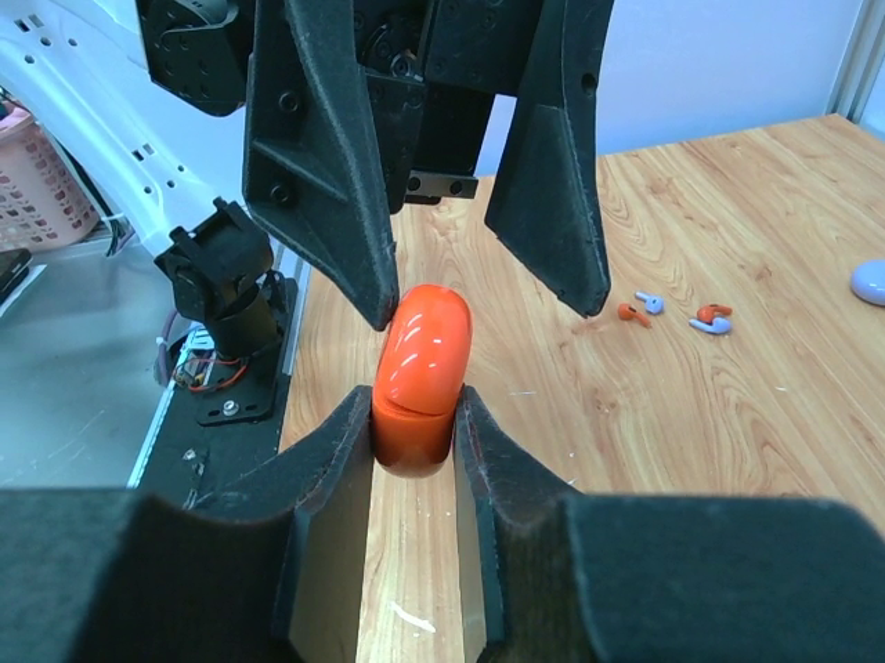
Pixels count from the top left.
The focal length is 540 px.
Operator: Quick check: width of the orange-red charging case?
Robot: around 2.0 cm
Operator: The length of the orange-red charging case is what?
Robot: around 4.7 cm
